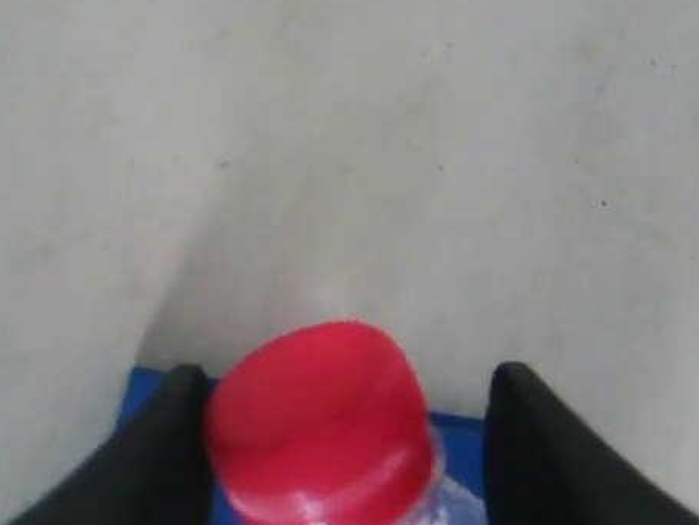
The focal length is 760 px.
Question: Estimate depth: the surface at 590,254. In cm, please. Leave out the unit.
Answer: 22.5

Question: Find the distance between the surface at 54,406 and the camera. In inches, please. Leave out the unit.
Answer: 5.3

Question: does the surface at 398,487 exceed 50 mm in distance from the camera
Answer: yep

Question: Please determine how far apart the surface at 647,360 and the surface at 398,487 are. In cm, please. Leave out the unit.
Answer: 16.8

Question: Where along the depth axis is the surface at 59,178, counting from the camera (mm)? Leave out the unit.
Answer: 128

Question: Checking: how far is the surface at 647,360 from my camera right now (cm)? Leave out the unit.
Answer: 25.2

